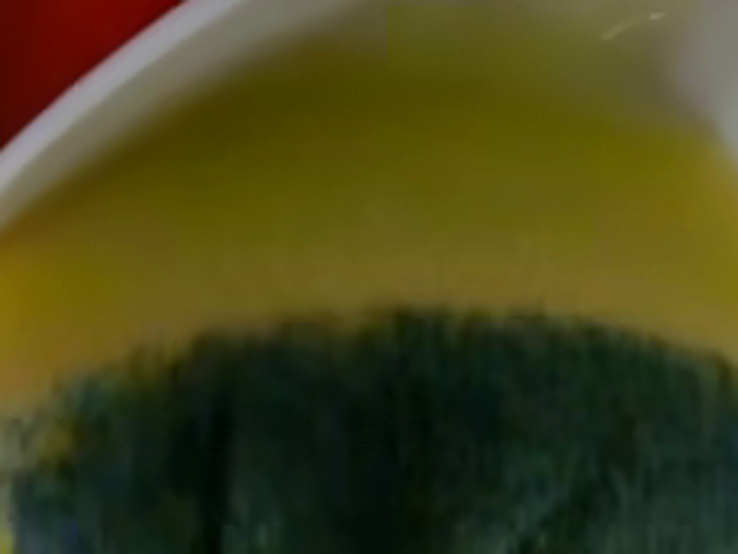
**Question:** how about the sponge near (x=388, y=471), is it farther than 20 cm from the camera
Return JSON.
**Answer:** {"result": false}

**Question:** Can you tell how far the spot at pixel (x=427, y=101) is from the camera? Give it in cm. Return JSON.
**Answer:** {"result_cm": 7.7}

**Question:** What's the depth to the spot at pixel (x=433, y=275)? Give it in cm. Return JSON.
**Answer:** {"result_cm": 7.1}

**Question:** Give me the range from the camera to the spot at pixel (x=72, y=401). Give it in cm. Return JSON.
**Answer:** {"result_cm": 7.3}

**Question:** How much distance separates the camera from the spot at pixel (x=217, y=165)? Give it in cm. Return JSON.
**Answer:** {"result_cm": 7.7}

